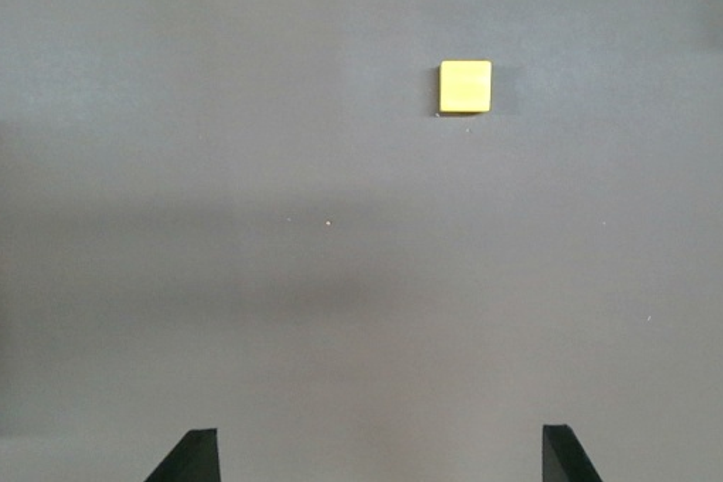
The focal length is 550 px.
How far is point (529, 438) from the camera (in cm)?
68.0
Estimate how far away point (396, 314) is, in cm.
65.1
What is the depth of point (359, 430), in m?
0.682
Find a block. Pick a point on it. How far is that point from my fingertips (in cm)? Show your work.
Where the fingertips would meet: at (381, 437), depth ≈ 16.4 cm
Block: at (465, 87), depth ≈ 55.6 cm
Forward = object depth - fingertip depth = 55.6 - 16.4 = 39.2 cm
Right of the fingertips ≈ 6.0 cm
Down from the fingertips ≈ -21.2 cm
Straight-line distance = sqrt(forward^2 + right^2 + down^2) = sqrt(39.2^2 + 6.0^2 + (-21.2)^2) = 45.0 cm
